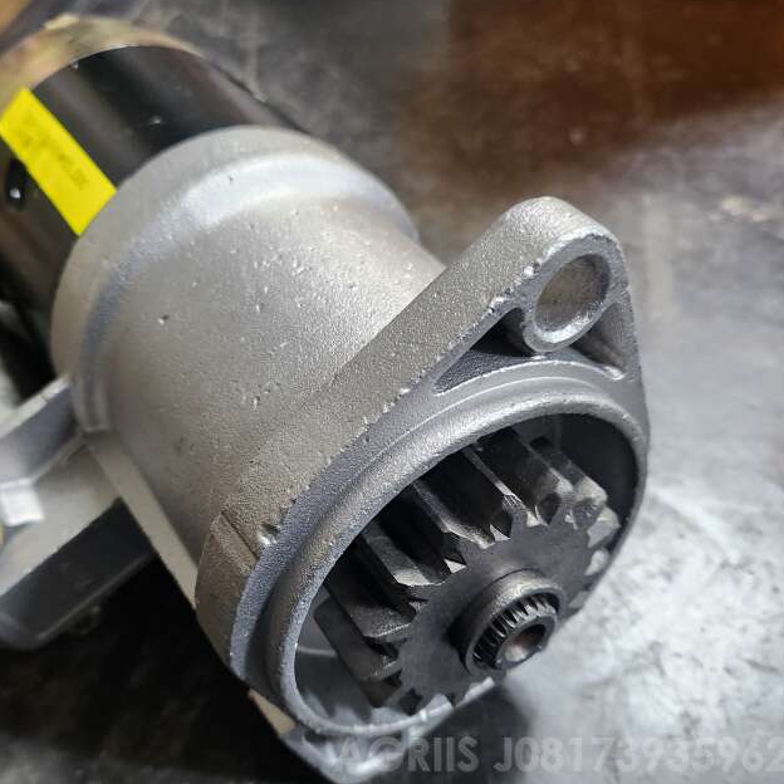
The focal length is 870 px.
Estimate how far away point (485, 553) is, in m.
0.13
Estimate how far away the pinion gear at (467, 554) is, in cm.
14.0
